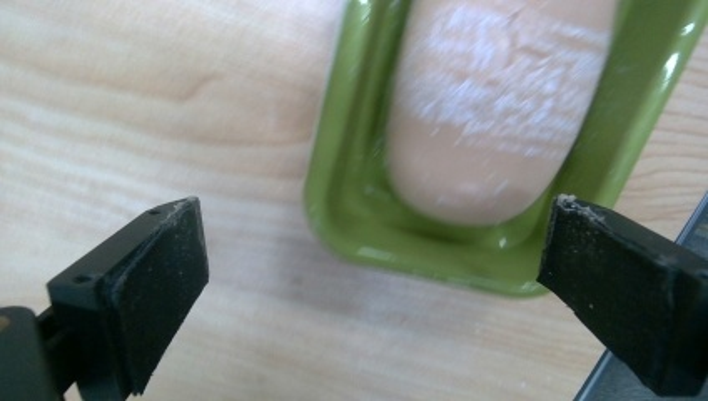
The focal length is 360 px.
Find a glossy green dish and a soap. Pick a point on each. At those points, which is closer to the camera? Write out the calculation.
Glossy green dish: at (374, 231), depth ≈ 11.6 cm
Soap: at (503, 59), depth ≈ 9.6 cm
Comparison: 9.6 < 11.6
Closer to the camera: soap
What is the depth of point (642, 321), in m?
0.059
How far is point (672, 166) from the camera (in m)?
0.142
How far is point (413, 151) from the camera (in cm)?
10.4
